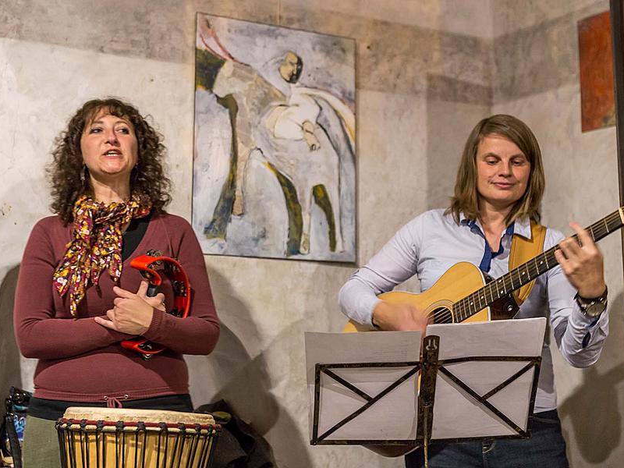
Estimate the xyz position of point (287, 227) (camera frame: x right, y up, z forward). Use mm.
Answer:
(-111, 30, 4070)

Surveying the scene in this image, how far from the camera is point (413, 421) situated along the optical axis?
7.94 ft

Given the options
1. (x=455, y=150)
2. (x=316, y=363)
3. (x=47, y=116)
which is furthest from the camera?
(x=455, y=150)

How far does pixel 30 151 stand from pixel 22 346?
106 centimetres

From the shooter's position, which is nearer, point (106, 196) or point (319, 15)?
point (106, 196)

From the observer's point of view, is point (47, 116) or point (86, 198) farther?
point (47, 116)

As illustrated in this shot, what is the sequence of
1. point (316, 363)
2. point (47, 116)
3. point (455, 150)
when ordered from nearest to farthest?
point (316, 363), point (47, 116), point (455, 150)

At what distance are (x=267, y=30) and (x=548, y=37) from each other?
138 cm

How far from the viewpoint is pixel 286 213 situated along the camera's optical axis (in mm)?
4070

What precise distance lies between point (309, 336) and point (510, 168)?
105 centimetres

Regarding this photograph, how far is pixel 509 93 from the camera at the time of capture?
4.62 m

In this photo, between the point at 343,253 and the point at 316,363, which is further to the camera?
the point at 343,253

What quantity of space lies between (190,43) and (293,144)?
65cm

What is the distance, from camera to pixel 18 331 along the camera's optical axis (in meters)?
2.87

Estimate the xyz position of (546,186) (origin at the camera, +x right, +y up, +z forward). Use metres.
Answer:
(1.14, 0.23, 4.39)

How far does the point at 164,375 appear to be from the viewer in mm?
2883

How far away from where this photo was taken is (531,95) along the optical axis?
448 centimetres

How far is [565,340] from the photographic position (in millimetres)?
2633

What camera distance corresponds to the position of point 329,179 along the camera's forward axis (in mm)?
4192

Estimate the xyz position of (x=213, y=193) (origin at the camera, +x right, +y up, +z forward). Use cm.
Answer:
(-43, 18, 393)

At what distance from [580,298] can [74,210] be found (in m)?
1.68

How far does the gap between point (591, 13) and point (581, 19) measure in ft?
0.21

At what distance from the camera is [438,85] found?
457cm
